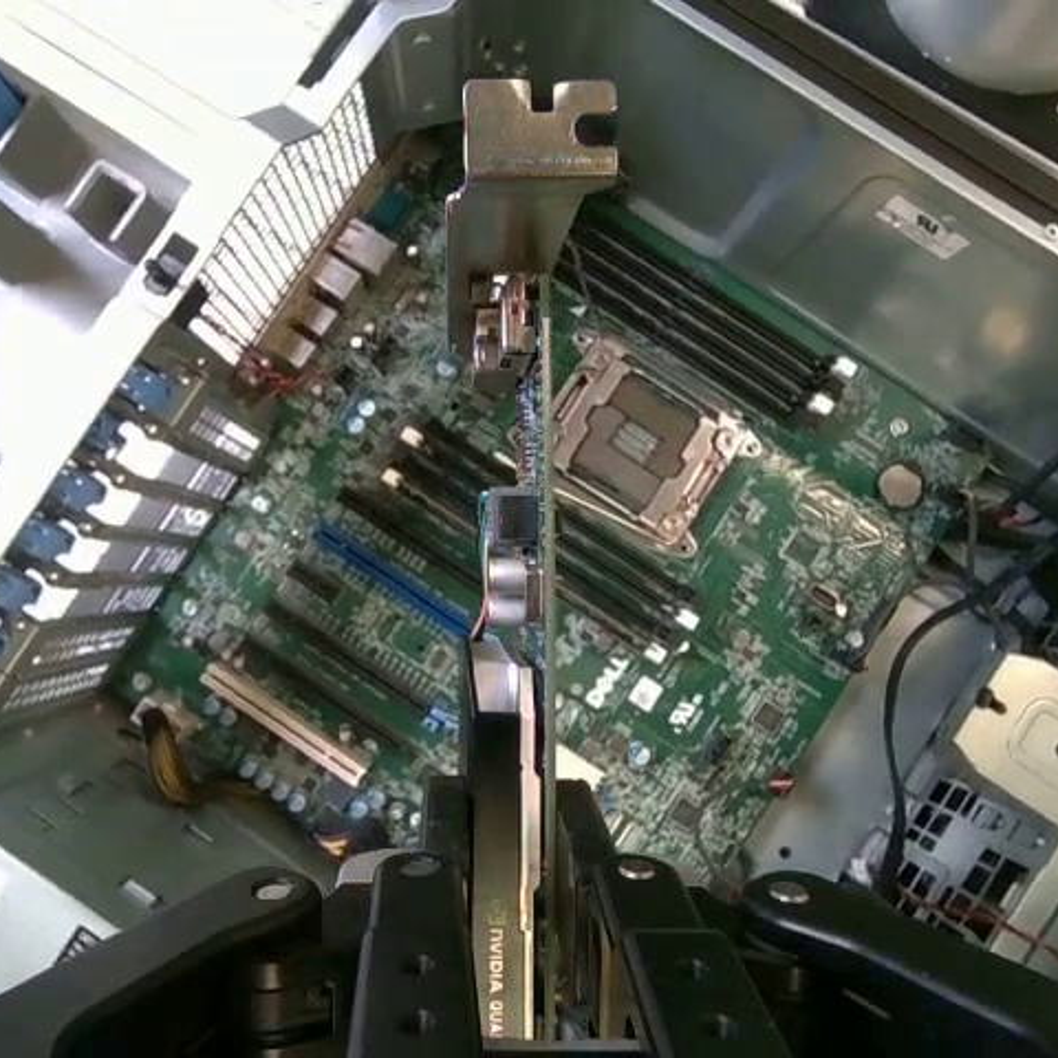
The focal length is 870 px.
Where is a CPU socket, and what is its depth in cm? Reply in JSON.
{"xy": [638, 446], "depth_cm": 40.3}
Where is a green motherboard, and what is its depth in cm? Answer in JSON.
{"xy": [325, 596], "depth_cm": 40.2}
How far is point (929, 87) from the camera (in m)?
0.429
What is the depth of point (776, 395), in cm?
40.0
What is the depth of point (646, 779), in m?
0.398
